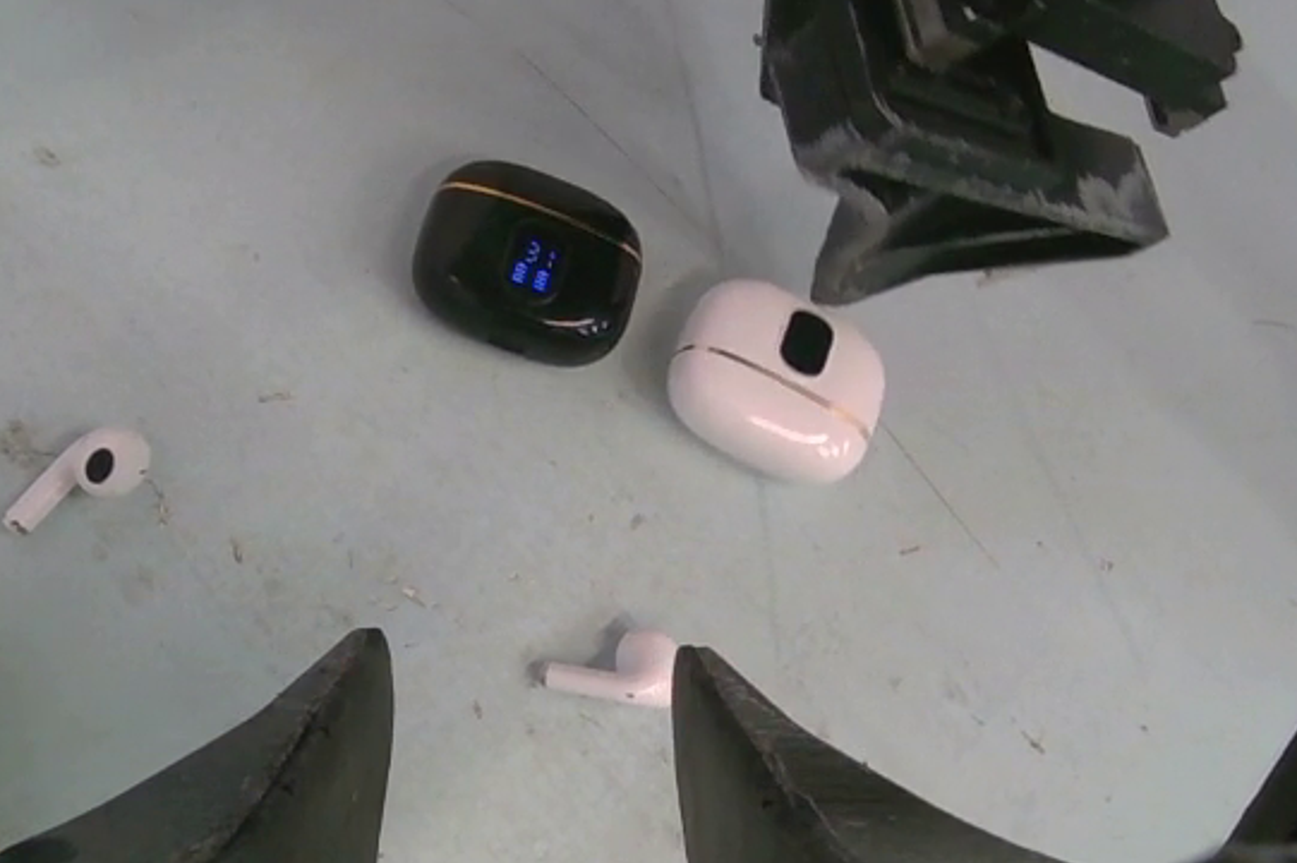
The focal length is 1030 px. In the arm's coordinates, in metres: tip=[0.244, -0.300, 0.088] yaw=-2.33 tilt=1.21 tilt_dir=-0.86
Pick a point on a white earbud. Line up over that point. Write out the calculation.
White earbud: pixel (104, 463)
Going straight down, the gripper lands at: (432, 738)
Gap right in the image: about -0.071 m
Gap up in the image: about 0.052 m
Image right, in the arm's axes = (cos(yaw), sin(yaw)) = (cos(-2.33), sin(-2.33)) = (-0.688, -0.725)
Image up, in the arm's axes = (-sin(yaw), cos(yaw)) = (0.725, -0.688)
Move = gap right * image right + gap up * image up = -0.071 * (-0.688, -0.725) + 0.052 * (0.725, -0.688) = (0.087, 0.016) m
Goal = tip + move = (0.244, -0.300) + (0.087, 0.016) = (0.331, -0.284) m
Length of the move = sqrt(0.087^2 + 0.016^2) = 0.088 m
Already lined up (within 0.02 m)? 0.088 >= 0.02, so no
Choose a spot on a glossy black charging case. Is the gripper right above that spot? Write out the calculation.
Glossy black charging case: pixel (528, 248)
Going straight down, the gripper lands at: (432, 738)
Gap right in the image: about 0.015 m
Gap up in the image: about 0.109 m
Image right, in the arm's axes = (cos(yaw), sin(yaw)) = (cos(-2.33), sin(-2.33)) = (-0.688, -0.725)
Image up, in the arm's axes = (-sin(yaw), cos(yaw)) = (0.725, -0.688)
Move = gap right * image right + gap up * image up = 0.015 * (-0.688, -0.725) + 0.109 * (0.725, -0.688) = (0.069, -0.086) m
Goal = tip + move = (0.244, -0.300) + (0.069, -0.086) = (0.313, -0.386) m
Length of the move = sqrt(0.069^2 + (-0.086)^2) = 0.110 m
Lined up (within 0.02 m)? 0.110 >= 0.02, so no
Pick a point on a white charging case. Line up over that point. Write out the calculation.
White charging case: pixel (775, 379)
Going straight down, the gripper lands at: (432, 738)
Gap right in the image: about 0.077 m
Gap up in the image: about 0.084 m
Image right, in the arm's axes = (cos(yaw), sin(yaw)) = (cos(-2.33), sin(-2.33)) = (-0.688, -0.725)
Image up, in the arm's axes = (-sin(yaw), cos(yaw)) = (0.725, -0.688)
Move = gap right * image right + gap up * image up = 0.077 * (-0.688, -0.725) + 0.084 * (0.725, -0.688) = (0.008, -0.114) m
Goal = tip + move = (0.244, -0.300) + (0.008, -0.114) = (0.252, -0.414) m
Length of the move = sqrt(0.008^2 + (-0.114)^2) = 0.114 m
Already lined up (within 0.02 m)? 0.114 >= 0.02, so no
